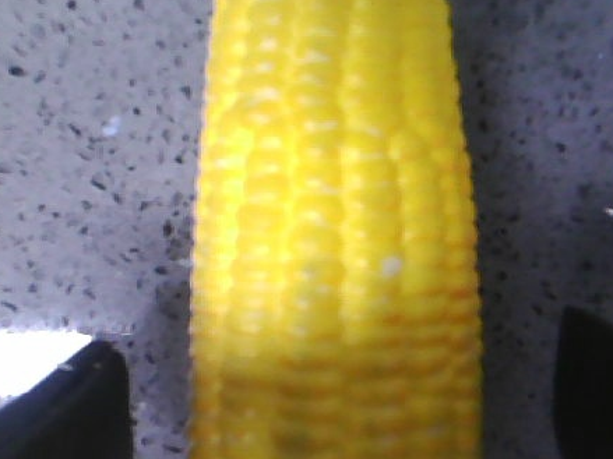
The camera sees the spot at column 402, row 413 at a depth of 9.4 cm.
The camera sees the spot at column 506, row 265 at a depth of 13.8 cm.
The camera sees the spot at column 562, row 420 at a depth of 11.7 cm.
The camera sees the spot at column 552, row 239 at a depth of 13.8 cm.
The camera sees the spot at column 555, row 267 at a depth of 13.8 cm.
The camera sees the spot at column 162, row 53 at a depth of 13.7 cm.
